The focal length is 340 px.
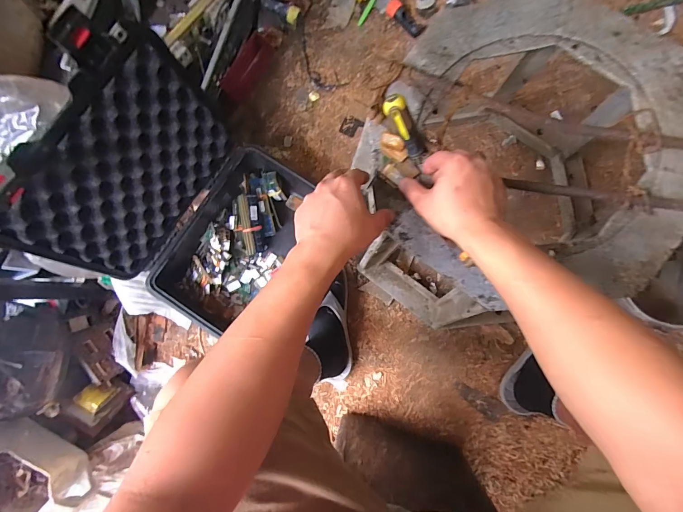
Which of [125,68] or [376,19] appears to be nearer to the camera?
[125,68]

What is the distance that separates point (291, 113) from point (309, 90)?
2.78 inches

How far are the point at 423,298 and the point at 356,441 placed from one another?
13.56 inches

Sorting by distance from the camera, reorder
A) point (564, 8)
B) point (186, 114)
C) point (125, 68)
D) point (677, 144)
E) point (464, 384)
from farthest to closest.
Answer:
1. point (464, 384)
2. point (186, 114)
3. point (125, 68)
4. point (564, 8)
5. point (677, 144)

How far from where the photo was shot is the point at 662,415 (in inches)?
7.82

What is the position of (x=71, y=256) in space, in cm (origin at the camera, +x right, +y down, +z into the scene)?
(-44.2, 0.1, 56.0)

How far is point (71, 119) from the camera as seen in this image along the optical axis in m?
0.466

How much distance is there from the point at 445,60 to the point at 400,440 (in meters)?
0.727

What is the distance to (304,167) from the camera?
2.701 feet

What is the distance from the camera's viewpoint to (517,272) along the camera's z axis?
0.929ft

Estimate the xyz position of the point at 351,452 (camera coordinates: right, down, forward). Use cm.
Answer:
(2.1, 42.5, 73.6)

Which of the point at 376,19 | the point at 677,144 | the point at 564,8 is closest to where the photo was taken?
the point at 677,144

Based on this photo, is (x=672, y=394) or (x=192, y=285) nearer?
(x=672, y=394)

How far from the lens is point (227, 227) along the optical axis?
0.771 meters

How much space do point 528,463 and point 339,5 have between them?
114.2 cm

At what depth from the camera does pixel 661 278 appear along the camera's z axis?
2.287ft

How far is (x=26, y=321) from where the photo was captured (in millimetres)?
742

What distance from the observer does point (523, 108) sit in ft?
2.578

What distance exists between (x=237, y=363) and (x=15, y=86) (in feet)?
2.249

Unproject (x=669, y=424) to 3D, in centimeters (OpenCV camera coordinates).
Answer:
(18.8, 9.6, 19.5)

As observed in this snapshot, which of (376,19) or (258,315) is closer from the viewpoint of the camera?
(258,315)

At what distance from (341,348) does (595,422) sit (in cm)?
52.1

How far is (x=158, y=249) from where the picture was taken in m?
0.688
